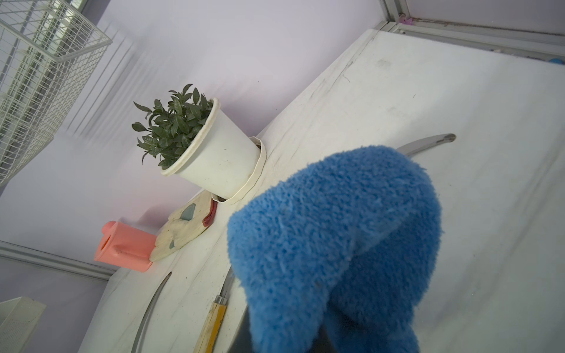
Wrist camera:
Prompt: what depth is point (204, 172) at
[cm]
Response: 35.1 cm.

Prompt: Between point (428, 43) and point (96, 26), how much farther out is the latter, in cm?
Response: 7.2 cm.

Prompt: Estimate how far point (96, 26) lies from point (204, 172) in the physical scene. [cm]
Response: 32.2 cm.

